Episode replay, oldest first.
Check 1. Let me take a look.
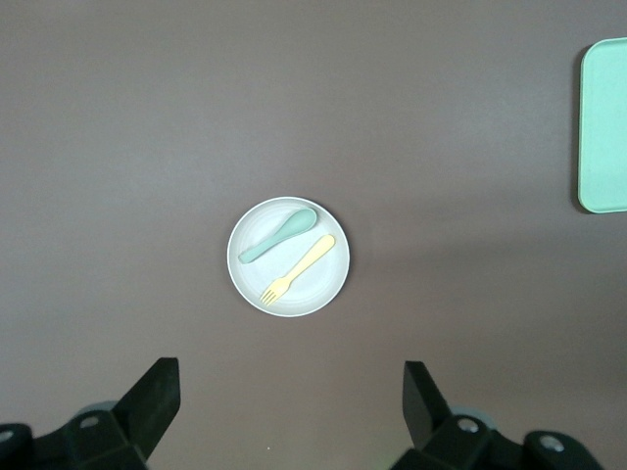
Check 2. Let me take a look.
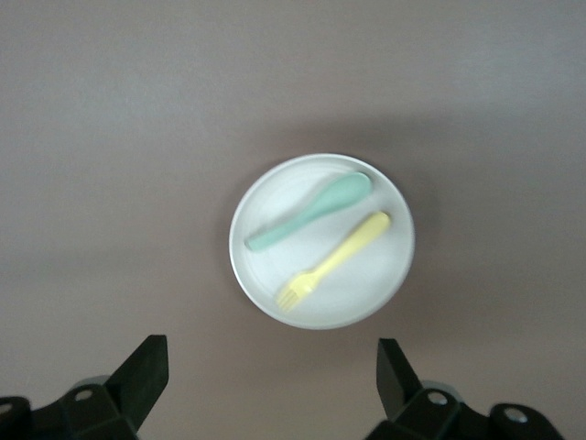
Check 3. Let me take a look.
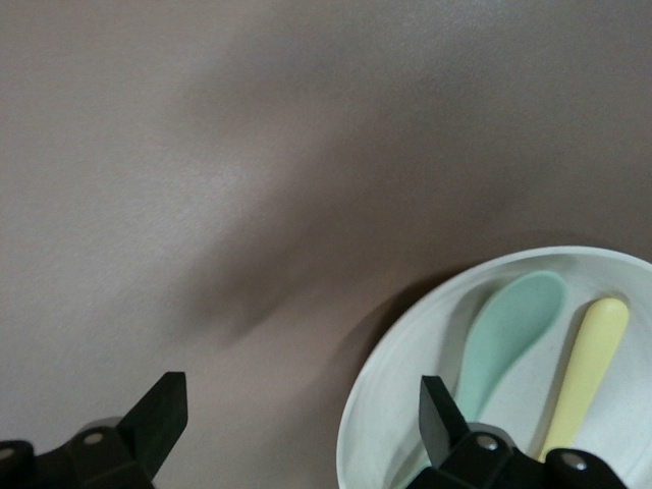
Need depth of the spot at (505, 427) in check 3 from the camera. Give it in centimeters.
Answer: 21.6 cm
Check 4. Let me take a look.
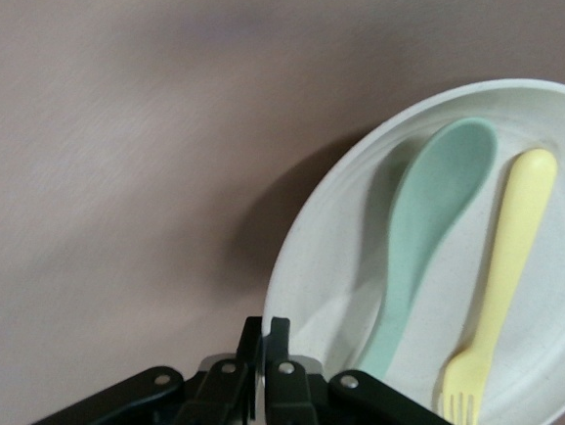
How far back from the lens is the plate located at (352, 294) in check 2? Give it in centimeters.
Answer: 42.0 cm
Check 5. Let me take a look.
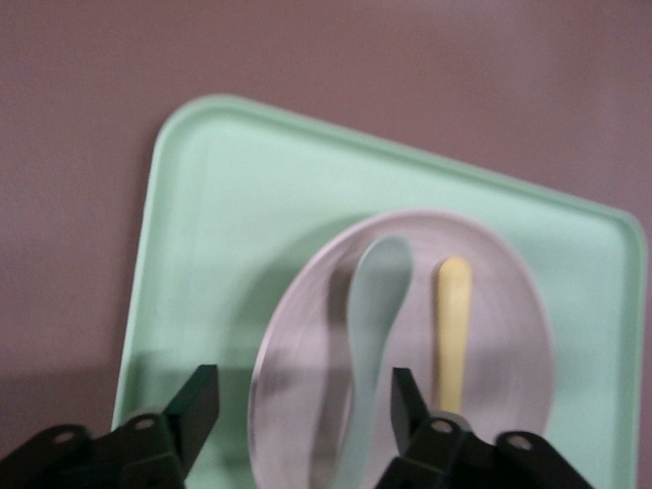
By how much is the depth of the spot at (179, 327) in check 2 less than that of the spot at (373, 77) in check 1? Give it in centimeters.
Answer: 17.1 cm
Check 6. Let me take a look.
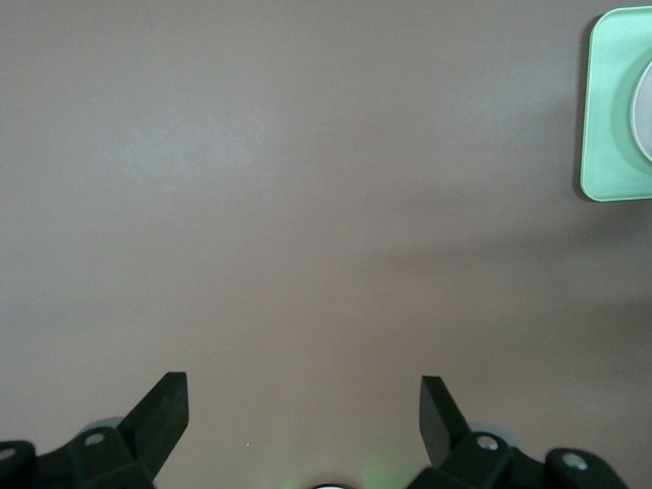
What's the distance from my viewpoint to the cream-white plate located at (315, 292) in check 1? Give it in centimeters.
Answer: 64.1 cm
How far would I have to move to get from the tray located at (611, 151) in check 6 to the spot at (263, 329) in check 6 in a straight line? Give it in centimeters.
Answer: 59.9 cm
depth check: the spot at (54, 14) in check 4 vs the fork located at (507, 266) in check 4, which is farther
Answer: the fork located at (507, 266) in check 4
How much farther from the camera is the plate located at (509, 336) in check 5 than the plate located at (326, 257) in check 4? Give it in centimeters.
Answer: 9.0 cm
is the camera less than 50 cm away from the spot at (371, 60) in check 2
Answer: yes
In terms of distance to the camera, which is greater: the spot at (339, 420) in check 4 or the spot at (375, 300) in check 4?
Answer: the spot at (375, 300) in check 4
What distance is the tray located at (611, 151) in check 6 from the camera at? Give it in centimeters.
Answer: 58.5 cm
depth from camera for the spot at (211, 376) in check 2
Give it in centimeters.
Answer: 44.8 cm
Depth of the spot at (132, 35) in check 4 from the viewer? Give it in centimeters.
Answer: 14.4 cm
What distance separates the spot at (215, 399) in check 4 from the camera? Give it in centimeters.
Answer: 9.8 cm
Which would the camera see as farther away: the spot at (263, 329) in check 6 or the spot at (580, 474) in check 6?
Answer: the spot at (263, 329) in check 6
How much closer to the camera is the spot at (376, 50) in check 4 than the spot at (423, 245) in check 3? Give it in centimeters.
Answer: 3.6 cm
